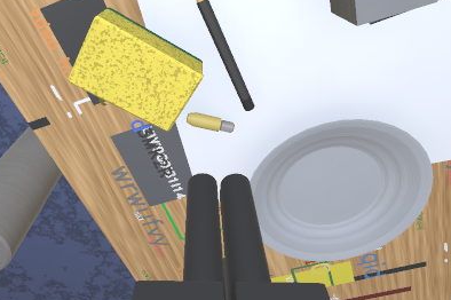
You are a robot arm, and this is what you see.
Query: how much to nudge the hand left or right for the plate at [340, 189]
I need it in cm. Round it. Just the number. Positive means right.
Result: +15
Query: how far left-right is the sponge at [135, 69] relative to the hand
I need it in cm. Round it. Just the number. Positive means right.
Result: -6
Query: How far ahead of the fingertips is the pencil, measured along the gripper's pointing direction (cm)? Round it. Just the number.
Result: 18
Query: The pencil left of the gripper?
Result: no
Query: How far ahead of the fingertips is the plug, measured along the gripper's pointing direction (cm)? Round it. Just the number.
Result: 18
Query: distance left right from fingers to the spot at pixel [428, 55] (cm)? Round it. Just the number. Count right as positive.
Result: +19
